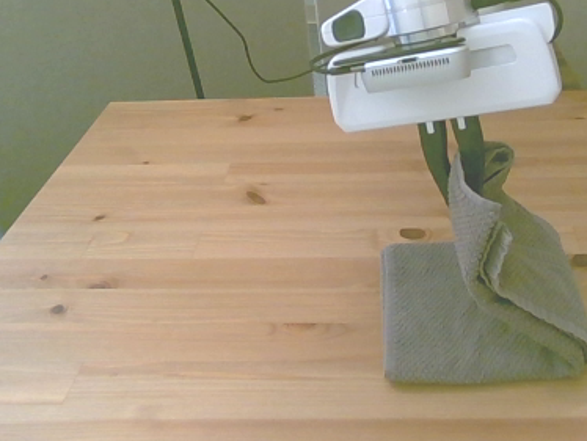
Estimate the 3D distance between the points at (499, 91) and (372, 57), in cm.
11.2
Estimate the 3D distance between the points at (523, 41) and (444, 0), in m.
0.070
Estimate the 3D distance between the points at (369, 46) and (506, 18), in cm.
11.5
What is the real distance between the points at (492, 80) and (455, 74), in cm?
3.0
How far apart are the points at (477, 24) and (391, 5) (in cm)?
7.1
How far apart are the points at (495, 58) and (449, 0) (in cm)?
6.1
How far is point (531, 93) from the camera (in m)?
0.491
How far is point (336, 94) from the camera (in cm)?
54.6
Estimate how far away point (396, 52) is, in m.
0.515
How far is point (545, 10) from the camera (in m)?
0.483
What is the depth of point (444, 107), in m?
0.519
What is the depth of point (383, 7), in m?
0.487
